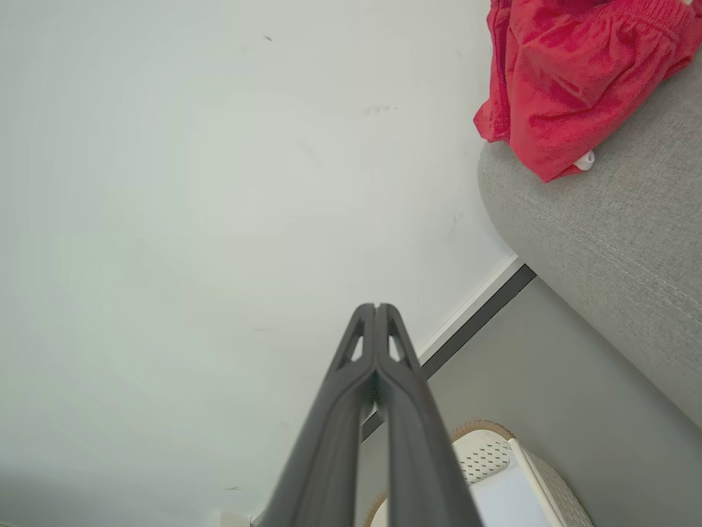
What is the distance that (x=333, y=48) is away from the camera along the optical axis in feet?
1.608

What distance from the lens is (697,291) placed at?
157 mm

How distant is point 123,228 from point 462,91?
549 mm

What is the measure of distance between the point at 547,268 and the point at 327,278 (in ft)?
1.282

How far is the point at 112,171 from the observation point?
1.788ft

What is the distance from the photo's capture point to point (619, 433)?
0.409 metres

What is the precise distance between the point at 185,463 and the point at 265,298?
1.643ft

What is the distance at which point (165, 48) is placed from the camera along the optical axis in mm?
483

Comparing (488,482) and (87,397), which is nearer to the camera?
(488,482)

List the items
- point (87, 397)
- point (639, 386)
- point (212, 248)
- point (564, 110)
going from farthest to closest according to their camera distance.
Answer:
point (87, 397), point (212, 248), point (639, 386), point (564, 110)

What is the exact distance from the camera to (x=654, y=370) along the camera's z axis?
208 millimetres

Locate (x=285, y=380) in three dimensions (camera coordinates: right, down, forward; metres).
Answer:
(-0.135, 0.243, 0.732)

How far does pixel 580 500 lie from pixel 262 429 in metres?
0.629

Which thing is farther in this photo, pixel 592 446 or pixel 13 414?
pixel 13 414

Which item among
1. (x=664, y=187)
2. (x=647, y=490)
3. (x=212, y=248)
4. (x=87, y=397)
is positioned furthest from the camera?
(x=87, y=397)

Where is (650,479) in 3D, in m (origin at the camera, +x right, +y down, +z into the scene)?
(0.348, 0.251, 0.355)

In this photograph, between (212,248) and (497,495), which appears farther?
(212,248)

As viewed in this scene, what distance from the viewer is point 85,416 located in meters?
0.747

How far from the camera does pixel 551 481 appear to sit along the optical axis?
365 millimetres

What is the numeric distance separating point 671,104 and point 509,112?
4.68 inches

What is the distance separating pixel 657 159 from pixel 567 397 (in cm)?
43.0

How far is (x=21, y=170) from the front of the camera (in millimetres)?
536

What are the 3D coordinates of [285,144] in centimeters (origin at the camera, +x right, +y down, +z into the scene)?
(-9.4, -17.1, 53.9)
